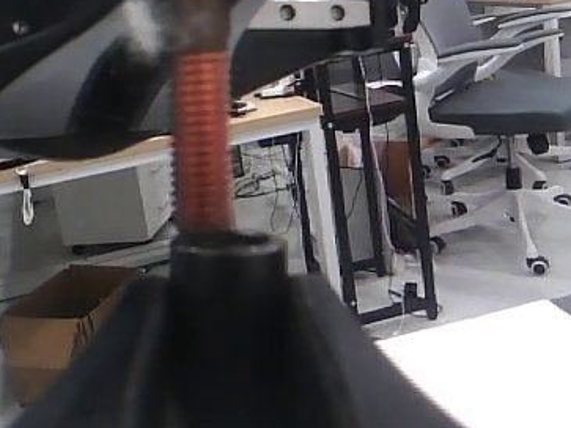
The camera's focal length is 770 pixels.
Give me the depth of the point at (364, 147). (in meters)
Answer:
2.47
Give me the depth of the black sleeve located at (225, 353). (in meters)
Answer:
0.11
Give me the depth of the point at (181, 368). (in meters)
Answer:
0.11
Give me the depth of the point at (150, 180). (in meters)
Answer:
3.14
